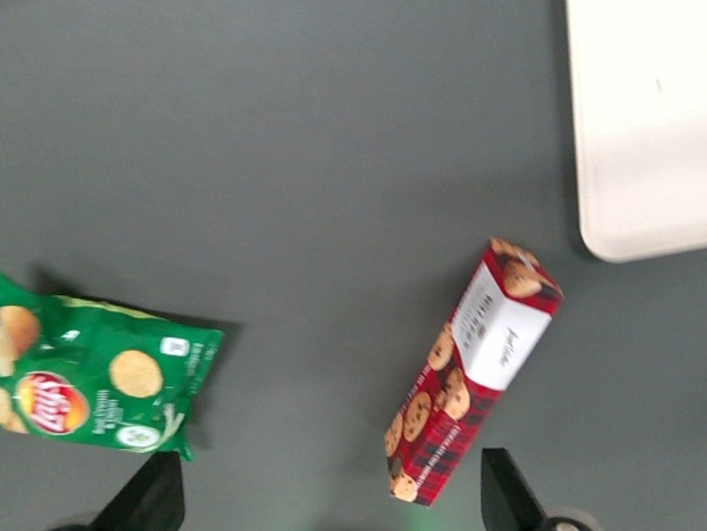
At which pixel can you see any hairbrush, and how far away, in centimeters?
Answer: Not in view
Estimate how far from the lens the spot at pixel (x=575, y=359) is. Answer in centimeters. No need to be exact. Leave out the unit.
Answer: 49
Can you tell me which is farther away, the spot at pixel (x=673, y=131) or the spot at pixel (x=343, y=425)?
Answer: spot at pixel (x=343, y=425)
